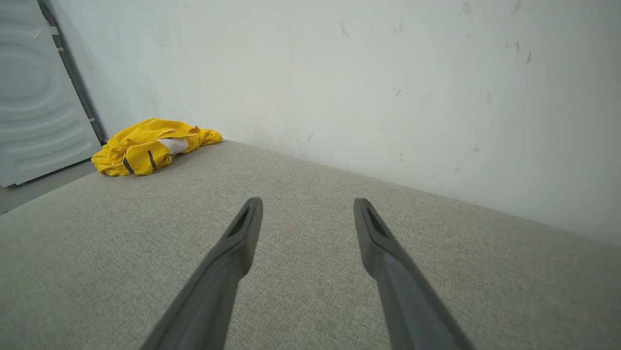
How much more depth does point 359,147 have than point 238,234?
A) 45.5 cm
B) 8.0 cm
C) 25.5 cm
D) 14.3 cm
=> A) 45.5 cm
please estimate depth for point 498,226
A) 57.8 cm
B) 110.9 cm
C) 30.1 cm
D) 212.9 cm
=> C) 30.1 cm
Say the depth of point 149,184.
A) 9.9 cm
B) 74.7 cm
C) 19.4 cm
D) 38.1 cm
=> D) 38.1 cm
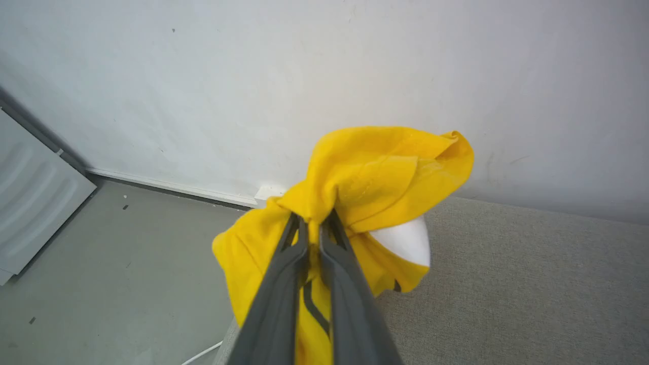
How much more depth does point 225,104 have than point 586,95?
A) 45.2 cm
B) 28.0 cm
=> B) 28.0 cm
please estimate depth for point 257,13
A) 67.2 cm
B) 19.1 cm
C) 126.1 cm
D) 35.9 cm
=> D) 35.9 cm
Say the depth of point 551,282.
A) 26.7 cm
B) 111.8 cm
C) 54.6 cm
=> A) 26.7 cm
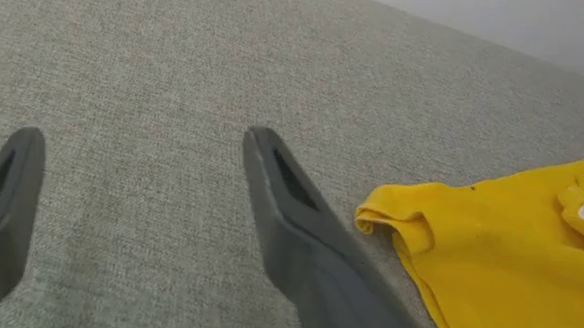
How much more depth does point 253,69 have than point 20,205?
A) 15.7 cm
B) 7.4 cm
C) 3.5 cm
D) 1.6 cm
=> A) 15.7 cm
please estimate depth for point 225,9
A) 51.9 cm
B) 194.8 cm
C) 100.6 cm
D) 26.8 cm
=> D) 26.8 cm
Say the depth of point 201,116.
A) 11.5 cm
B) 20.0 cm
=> B) 20.0 cm
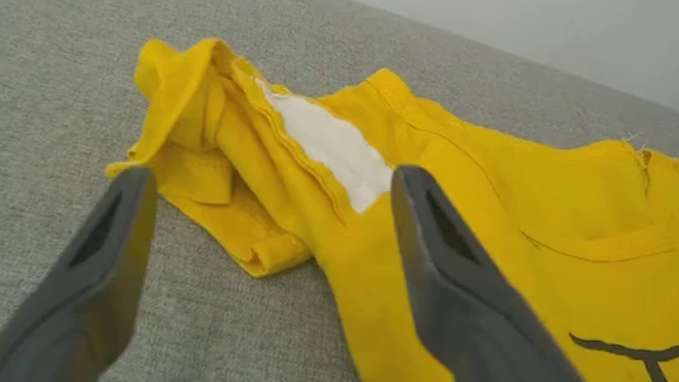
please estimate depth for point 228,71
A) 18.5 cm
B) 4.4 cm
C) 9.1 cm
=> A) 18.5 cm
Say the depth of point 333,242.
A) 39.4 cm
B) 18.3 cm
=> B) 18.3 cm
